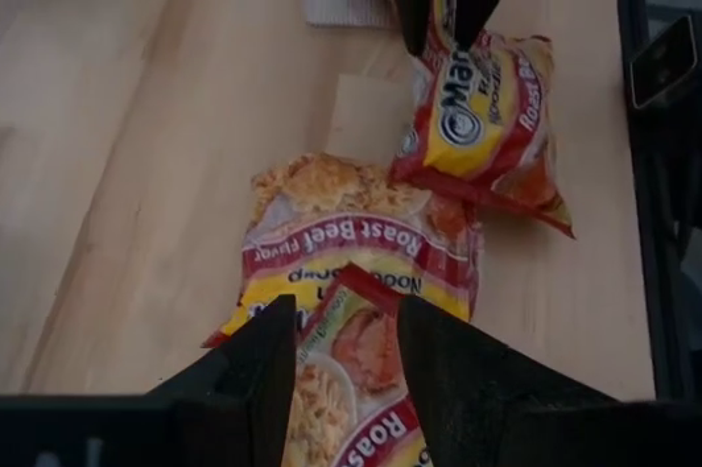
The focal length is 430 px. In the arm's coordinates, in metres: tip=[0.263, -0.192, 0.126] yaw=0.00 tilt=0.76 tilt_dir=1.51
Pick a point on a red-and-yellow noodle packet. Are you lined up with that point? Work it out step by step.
Red-and-yellow noodle packet: pixel (342, 395)
Spot straight below the gripper: (326, 363)
Offset right in the picture ≈ 0.007 m
Offset up in the picture ≈ -0.013 m
Picture right, in the arm's axes = (cos(yaw), sin(yaw)) = (cos(0.00), sin(0.00)) = (1.000, 0.000)
Picture up, in the arm's axes = (-sin(yaw), cos(yaw)) = (0.000, 1.000)
Move = offset right * picture right + offset up * picture up = 0.007 * (1.000, 0.000) + (-0.013) * (0.000, 1.000) = (0.007, -0.013) m
Target = tip + move = (0.263, -0.192) + (0.007, -0.013) = (0.270, -0.205) m
Length of the move = sqrt(0.007^2 + (-0.013)^2) = 0.015 m
Lined up (within 0.02 m)? 0.015 < 0.02, so yes
